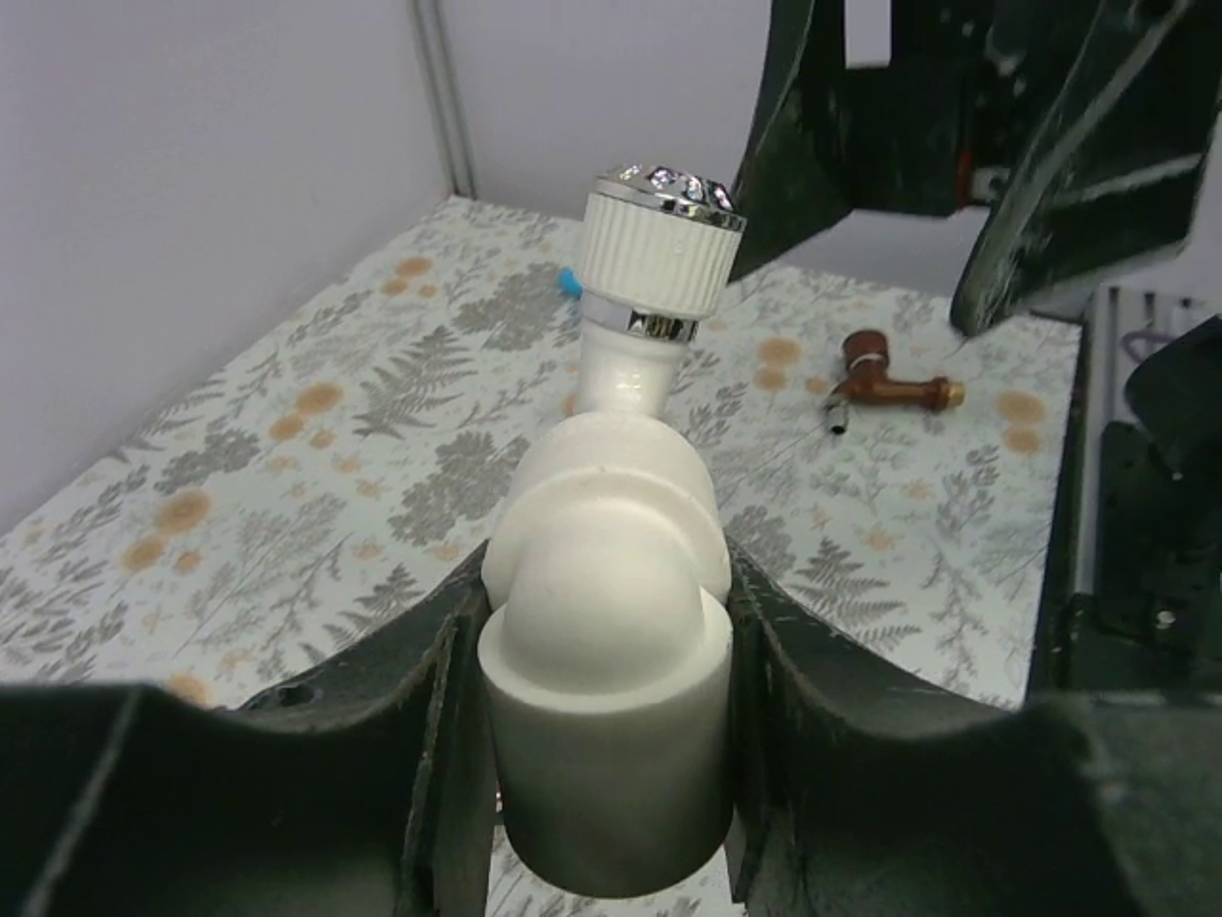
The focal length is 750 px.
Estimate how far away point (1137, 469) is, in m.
0.527
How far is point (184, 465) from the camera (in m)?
0.607
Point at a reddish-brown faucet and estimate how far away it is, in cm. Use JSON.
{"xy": [867, 383], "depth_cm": 59.9}
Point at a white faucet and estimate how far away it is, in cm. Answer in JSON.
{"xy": [604, 640], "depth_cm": 8.8}
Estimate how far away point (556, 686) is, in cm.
9.0
